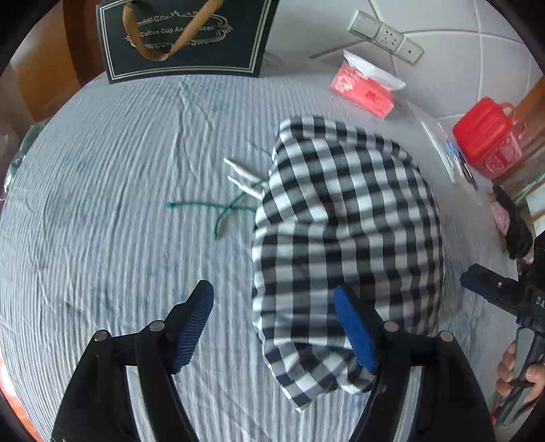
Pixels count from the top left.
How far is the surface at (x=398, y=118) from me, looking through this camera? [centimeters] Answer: About 35.1 cm.
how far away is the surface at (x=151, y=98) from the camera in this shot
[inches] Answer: Somewhere near 8.9 in.
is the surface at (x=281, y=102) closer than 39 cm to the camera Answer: yes
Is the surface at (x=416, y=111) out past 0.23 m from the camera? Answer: yes
